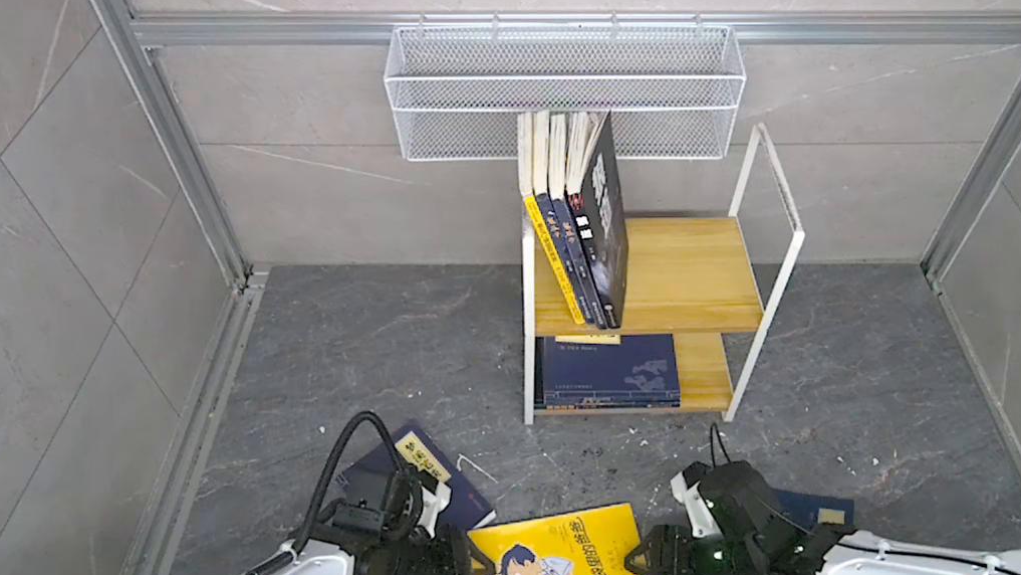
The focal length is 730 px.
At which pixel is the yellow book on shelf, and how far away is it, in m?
(525, 127), 0.802 m
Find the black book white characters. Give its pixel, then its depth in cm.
(595, 201), 80.2 cm
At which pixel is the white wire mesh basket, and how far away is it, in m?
(689, 85), 0.925 m
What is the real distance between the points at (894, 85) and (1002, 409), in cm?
51.8
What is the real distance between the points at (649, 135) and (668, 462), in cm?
44.5
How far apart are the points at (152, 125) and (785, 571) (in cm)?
98.7
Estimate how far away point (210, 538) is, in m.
0.937
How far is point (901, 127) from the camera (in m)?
1.071
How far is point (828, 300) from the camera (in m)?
1.203
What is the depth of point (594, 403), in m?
0.998
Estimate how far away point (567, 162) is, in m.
0.763
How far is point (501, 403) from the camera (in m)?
1.064
